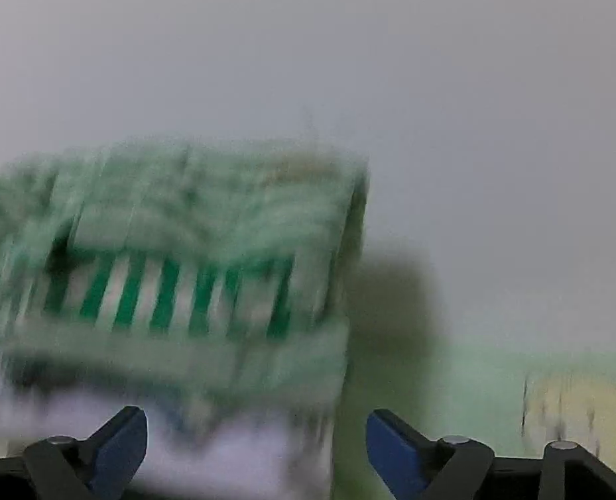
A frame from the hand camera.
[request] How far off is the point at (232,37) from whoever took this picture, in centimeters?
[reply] Estimated at 37.1 centimeters.
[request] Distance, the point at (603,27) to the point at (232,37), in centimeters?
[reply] I get 30.7 centimeters.
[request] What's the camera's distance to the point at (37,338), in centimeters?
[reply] I'd say 20.6 centimeters.
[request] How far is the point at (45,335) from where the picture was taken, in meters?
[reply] I'd say 0.205 meters.
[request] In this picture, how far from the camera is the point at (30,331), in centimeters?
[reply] Close to 20.7 centimeters.
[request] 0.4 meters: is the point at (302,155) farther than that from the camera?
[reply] Nope.
